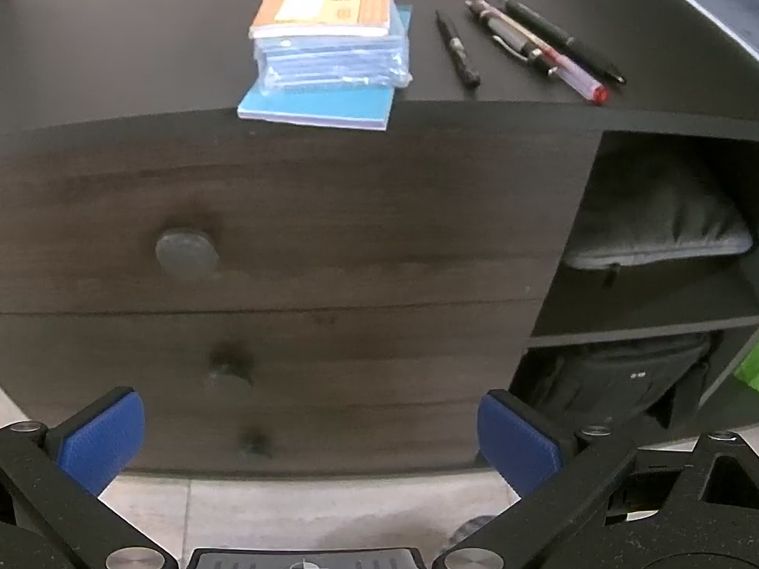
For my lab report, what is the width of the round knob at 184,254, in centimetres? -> around 4.5 cm
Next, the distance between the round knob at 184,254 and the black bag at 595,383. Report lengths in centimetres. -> around 47.8 cm
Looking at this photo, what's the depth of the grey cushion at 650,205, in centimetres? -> around 53.6 cm
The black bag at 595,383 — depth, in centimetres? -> around 59.1 cm
